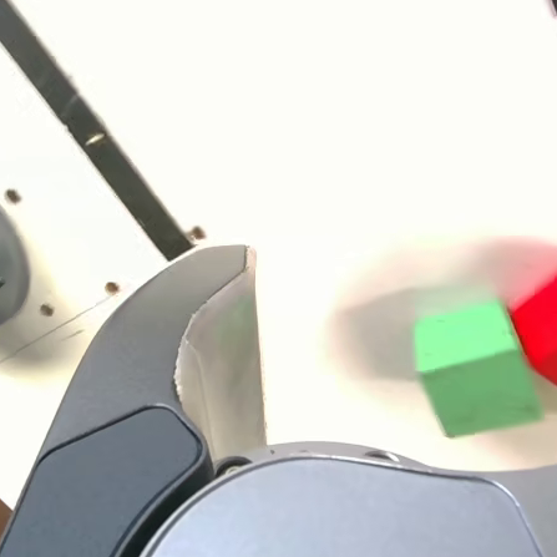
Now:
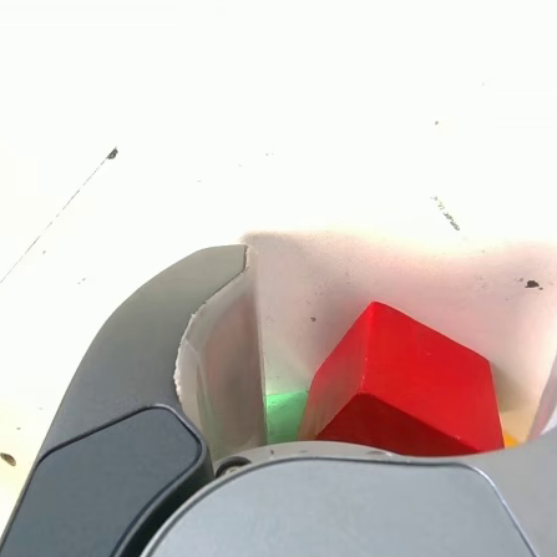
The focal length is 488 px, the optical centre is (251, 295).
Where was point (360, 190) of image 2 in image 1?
out of view
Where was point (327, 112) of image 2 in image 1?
out of view
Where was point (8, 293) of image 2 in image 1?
[255, 223]
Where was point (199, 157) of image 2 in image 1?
[490, 131]
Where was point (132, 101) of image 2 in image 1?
[454, 83]
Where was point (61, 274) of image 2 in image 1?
[319, 211]
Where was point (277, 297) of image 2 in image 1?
[505, 245]
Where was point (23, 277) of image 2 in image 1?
[278, 210]
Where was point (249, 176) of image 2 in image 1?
[524, 150]
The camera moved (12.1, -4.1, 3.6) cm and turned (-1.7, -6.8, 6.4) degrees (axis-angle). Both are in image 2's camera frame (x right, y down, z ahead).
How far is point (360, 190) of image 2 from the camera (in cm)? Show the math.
Match in image 1: out of view, so can't triangulate
Depth by eye ≈ 12.9 cm
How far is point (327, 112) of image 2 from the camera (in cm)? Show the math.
Match in image 1: out of view, so can't triangulate
Depth by eye ≈ 12.1 cm
